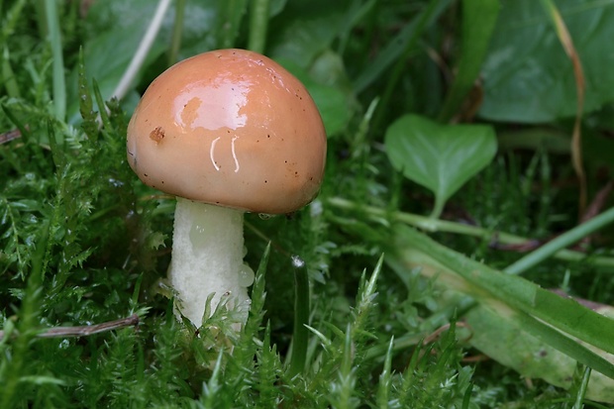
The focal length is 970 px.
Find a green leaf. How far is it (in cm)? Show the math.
Position in the image: (439, 153)
Edges: (385, 146), (491, 159)
Size in pixels = √((491 - 385)² + (159 - 146)²) = 107 px
Physical size ≈ 2.8 cm
Depth = focal length × physical size / size in pixels = 970 × 2.8 / 107 = 25.4 cm
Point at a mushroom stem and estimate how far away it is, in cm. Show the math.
Position in the image: (208, 258)
Edges: (203, 203), (214, 310)
Size in pixels = √((214 - 203)² + (310 - 203)²) = 108 px
Physical size ≈ 2.2 cm
Depth = focal length × physical size / size in pixels = 970 × 2.2 / 108 = 19.8 cm
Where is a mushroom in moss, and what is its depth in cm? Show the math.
Position in the image: (224, 162)
Edges: (198, 325), (242, 50)
Size in pixels = √((242 - 198)² + (325 - 50)²) = 278 px
Physical size ≈ 5.0 cm
Depth = focal length × physical size / size in pixels = 970 × 5.0 / 278 = 17.4 cm
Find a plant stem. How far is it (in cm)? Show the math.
Position in the image: (300, 317)
Edges: (297, 373), (301, 259)
Size in pixels = √((301 - 297)² + (373 - 259)²) = 114 px
Physical size ≈ 2.2 cm
Depth = focal length × physical size / size in pixels = 970 × 2.2 / 114 = 18.7 cm
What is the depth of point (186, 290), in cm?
19.5
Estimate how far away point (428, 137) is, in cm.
26.0
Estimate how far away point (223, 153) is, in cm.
17.1
